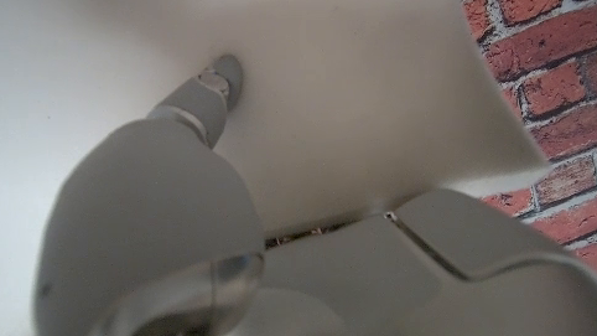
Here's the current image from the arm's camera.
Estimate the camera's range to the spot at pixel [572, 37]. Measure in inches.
18.9 in
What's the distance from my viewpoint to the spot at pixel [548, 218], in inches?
20.5 in
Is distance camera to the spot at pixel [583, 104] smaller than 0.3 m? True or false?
False
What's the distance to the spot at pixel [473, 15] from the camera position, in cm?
45.5 cm
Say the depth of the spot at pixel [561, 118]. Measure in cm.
49.6 cm
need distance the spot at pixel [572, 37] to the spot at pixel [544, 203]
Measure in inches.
9.3 in
